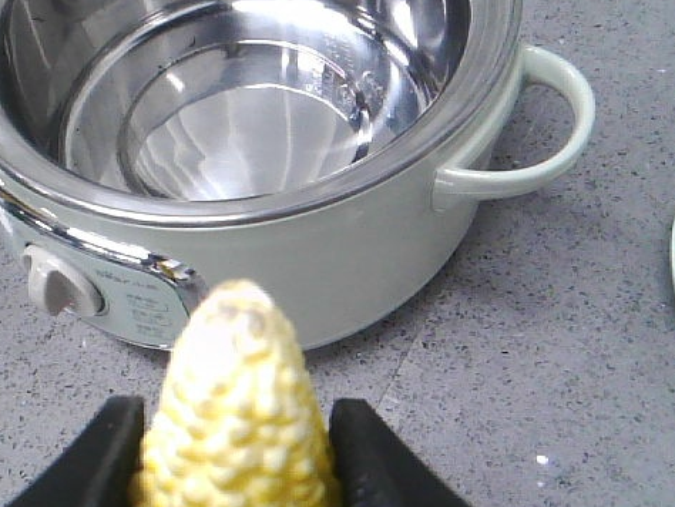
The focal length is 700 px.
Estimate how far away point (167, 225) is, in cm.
24.2
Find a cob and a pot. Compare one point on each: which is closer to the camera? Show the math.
Cob: at (235, 492), depth ≈ 8.7 cm
Pot: at (188, 121), depth ≈ 39.5 cm
Depths: 8.7 < 39.5
Answer: cob
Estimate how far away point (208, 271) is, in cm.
25.8
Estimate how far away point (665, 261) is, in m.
0.35
